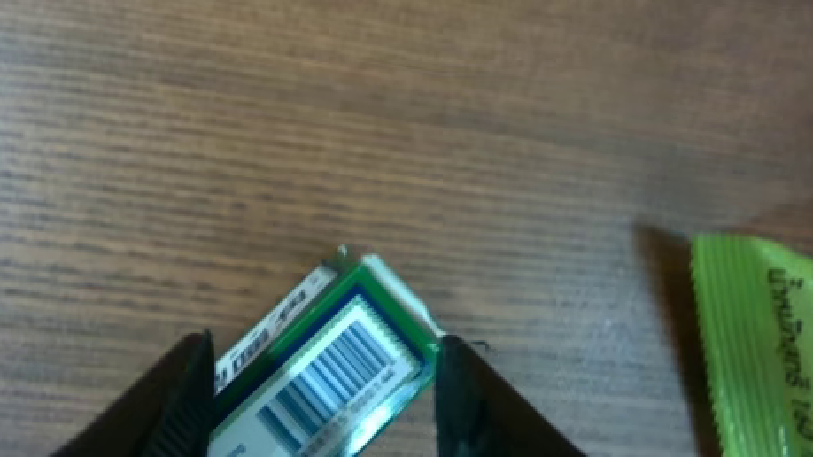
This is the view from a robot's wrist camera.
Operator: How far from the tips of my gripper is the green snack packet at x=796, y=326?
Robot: 108 mm.
